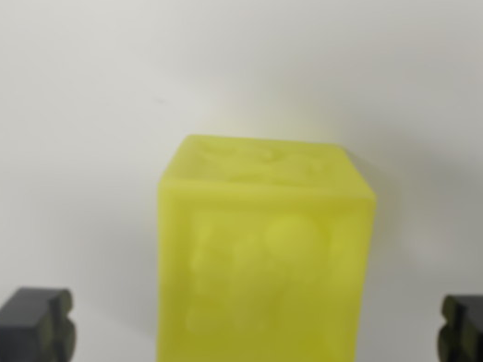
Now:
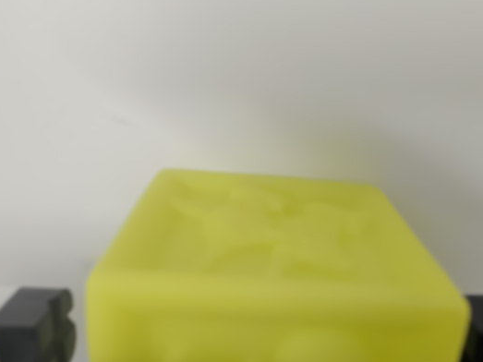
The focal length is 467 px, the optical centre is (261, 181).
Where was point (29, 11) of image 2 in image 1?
[97, 25]
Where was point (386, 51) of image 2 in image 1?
[341, 50]
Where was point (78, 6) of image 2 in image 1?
[131, 21]
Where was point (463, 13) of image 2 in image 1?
[393, 24]
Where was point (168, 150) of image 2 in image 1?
[191, 120]
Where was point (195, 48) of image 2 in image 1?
[210, 49]
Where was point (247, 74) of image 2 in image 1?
[246, 67]
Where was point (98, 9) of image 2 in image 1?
[144, 23]
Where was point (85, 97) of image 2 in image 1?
[134, 83]
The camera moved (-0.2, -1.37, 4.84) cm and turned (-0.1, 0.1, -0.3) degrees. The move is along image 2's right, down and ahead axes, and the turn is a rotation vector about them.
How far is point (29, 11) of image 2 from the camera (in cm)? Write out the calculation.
Match in image 1: (97, 25)
Lens distortion: small
With the camera's turn undone = (97, 25) rotated by (0.1, -0.1, 0.3) degrees = (97, 23)
Shift in x = 97 - 29 = 68 px
Pixels from centre = 97 - 261 = -164 px
Depth = (focal length * move right - pixels from centre * move ahead) / shift = (467 * (-0.2) - (-164) * 4.84) / 68 = (-93.4 - (-793.76)) / 68 = 700.36 / 68 = 10.3 cm
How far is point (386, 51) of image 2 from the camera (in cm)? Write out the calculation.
Match in image 1: (341, 50)
Lens distortion: small
With the camera's turn undone = (341, 50) rotated by (0.1, -0.1, 0.3) degrees = (341, 50)
Shift in x = 341 - 386 = -45 px
Pixels from centre = 341 - 261 = 80 px
Depth = (focal length * move right - pixels from centre * move ahead) / shift = (467 * (-0.2) - 80 * 4.84) / (-45) = (-93.4 - 387.2) / (-45) = -480.6 / (-45) = 10.7 cm
